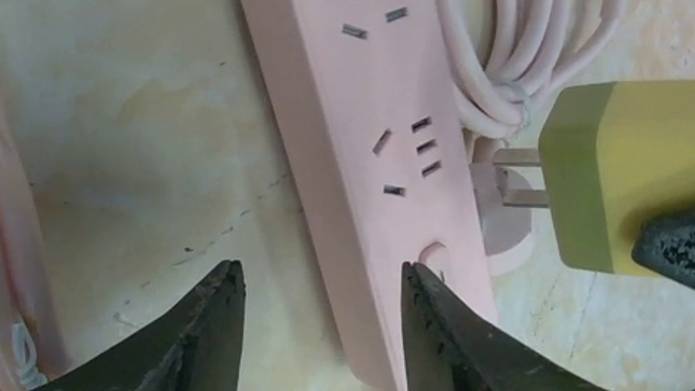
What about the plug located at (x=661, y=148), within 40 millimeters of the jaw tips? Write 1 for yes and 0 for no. 0
